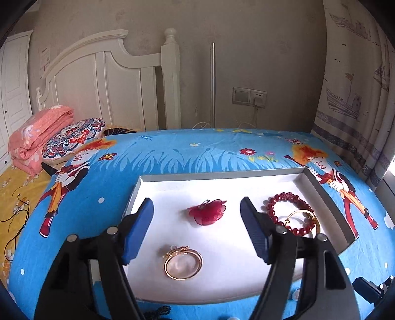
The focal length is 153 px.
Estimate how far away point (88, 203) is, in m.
0.202
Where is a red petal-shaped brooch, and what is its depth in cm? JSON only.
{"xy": [207, 214], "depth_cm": 17.6}
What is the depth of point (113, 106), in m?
0.756
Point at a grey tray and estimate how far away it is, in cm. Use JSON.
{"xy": [311, 177], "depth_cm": 21.3}
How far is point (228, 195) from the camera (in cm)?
21.7
